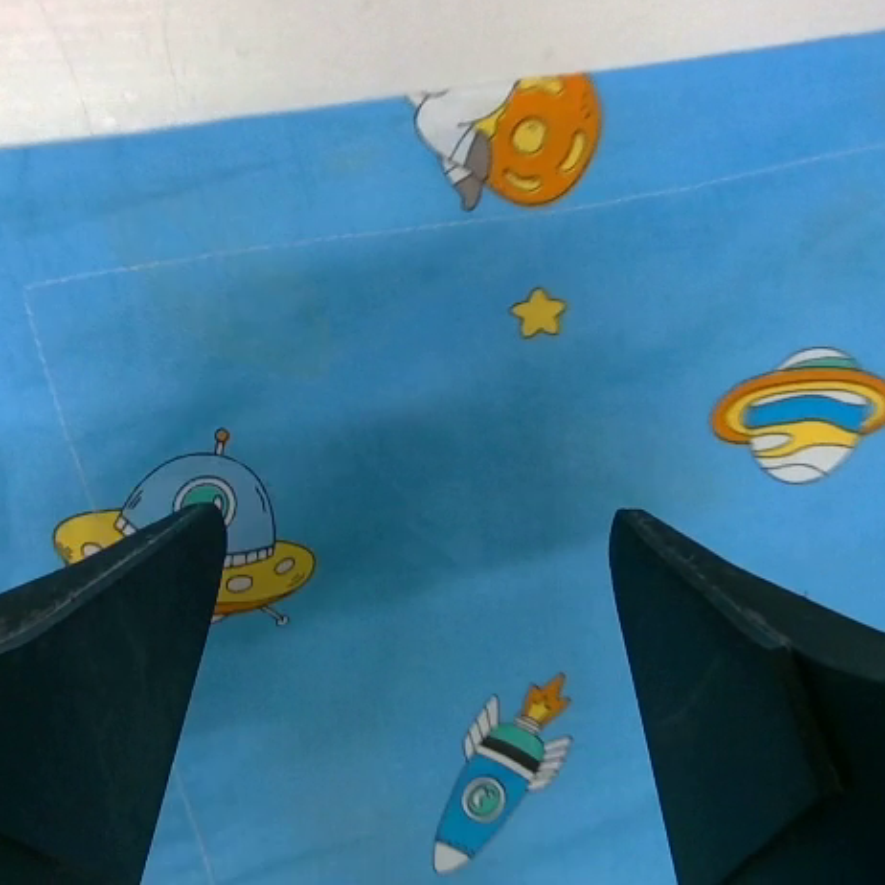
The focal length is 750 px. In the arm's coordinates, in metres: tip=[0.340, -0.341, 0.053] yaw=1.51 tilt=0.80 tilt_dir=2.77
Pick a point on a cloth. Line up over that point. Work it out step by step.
Cloth: at (723, 301)
Going straight down, the gripper lands at: (384, 492)
Error right in the image ≈ 0.087 m
Error up in the image ≈ 0.046 m
Image right, in the arm's axes = (cos(yaw), sin(yaw)) = (cos(1.51), sin(1.51)) = (0.061, 0.998)
Image up, in the arm's axes = (-sin(yaw), cos(yaw)) = (-0.998, 0.061)
Move = error right × image right + error up × image up = 0.087 × (0.061, 0.998) + 0.046 × (-0.998, 0.061) = (-0.041, 0.090) m
New position = tip + move = (0.340, -0.341) + (-0.041, 0.090) = (0.299, -0.251) m
Distance to move = √((-0.041)² + 0.090²) = 0.099 m
Lined up to begin with (within 0.02 m)? 0.099 ≥ 0.02, so no
